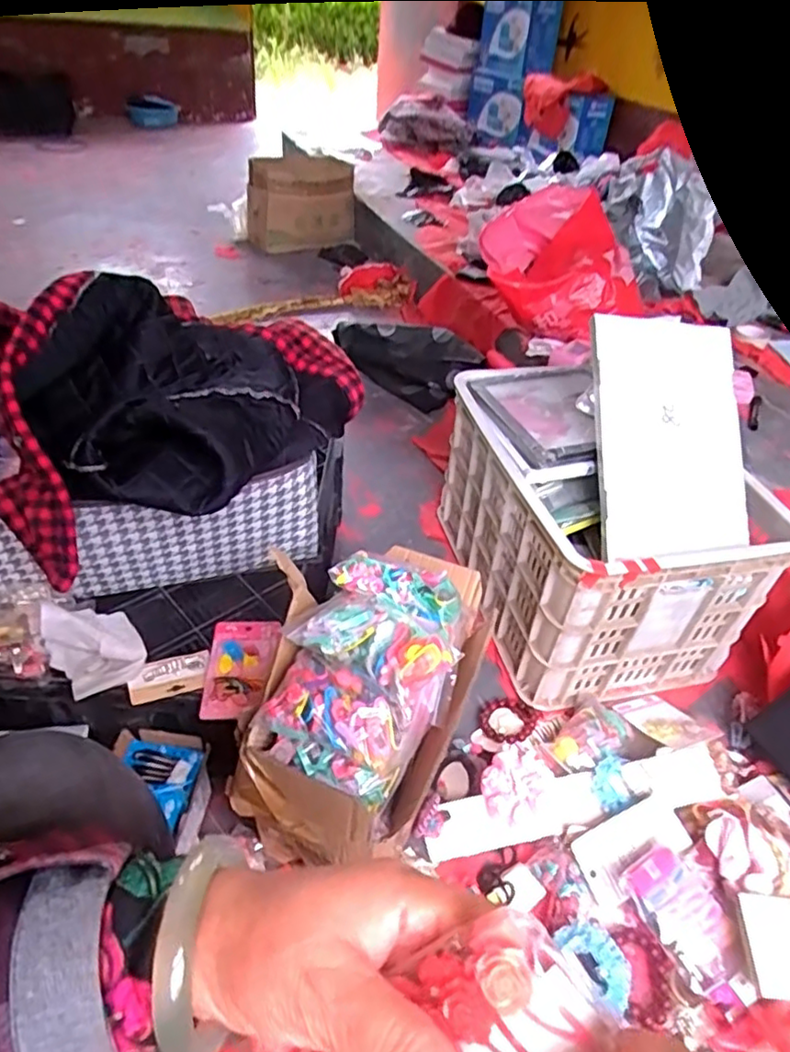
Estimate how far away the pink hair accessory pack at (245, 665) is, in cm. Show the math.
Endpoints: (249, 621), (230, 720)
Actual size: about 11.9 cm
Apparent size = sqrt((249 - 230)^2 + (720 - 621)^2) = 101 px
Focal length: about 630 px
Depth = focal length * actual size / apparent size = 630 * 11.9 / 101 = 74.2 cm
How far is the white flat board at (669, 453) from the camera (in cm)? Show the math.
Endpoints: (662, 317), (677, 553)
Actual size: about 33.1 cm
Apparent size = sqrt((677 - 662)^2 + (553 - 317)^2) = 236 px
Depth = focal length * actual size / apparent size = 630 * 33.1 / 236 = 88.4 cm
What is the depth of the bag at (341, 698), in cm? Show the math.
Endpoints: (422, 568), (309, 778)
Actual size: about 24.3 cm
Apparent size = sqrt((422 - 309)^2 + (778 - 568)^2) = 238 px
Depth = focal length * actual size / apparent size = 630 * 24.3 / 238 = 64.3 cm
